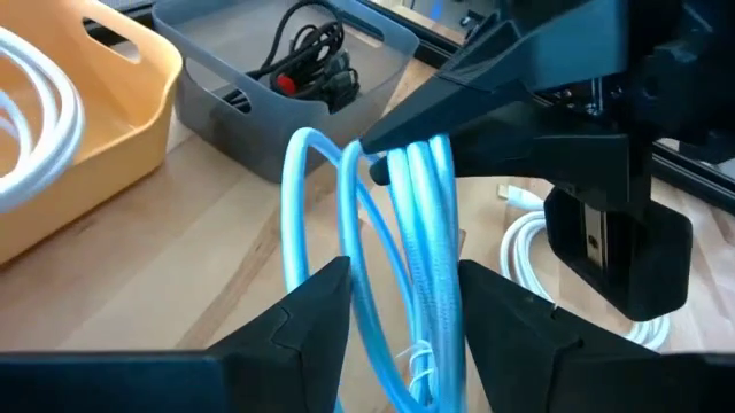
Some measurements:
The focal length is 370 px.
if the hand moves 0.3 meters straight ahead, does it still fall short of the orange bin located at <123, 85>
a) Yes
b) No
b
How far do I shift left or right to line up with the orange bin located at <123, 85>?
a) left by 0.186 meters
b) right by 0.186 meters
a
In its own camera frame, must the tool tip rise or drop to point straight at the orange bin located at <123, 85>?
a) down
b) up
b
